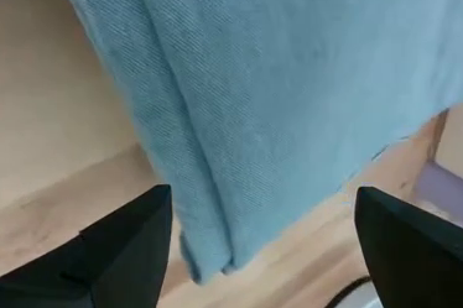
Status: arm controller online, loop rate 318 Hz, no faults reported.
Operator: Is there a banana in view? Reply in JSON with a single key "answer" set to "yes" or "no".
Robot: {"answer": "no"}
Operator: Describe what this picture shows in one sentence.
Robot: A piece of light blue fabric with a seam lies over a pale wooden surface, with two black gripper fingers at the lower edges of the view.
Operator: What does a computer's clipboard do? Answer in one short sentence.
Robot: It temporarily holds copied or cut data so that it can be pasted elsewhere.
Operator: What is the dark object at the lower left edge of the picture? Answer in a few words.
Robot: a black gripper finger
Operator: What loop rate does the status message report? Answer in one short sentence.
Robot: The reported loop rate is 318 Hz.
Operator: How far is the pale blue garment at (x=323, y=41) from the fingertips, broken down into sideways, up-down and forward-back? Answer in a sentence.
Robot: The move is 0.02 meters to the right, 0.04 meters up and 0.05 meters forward.
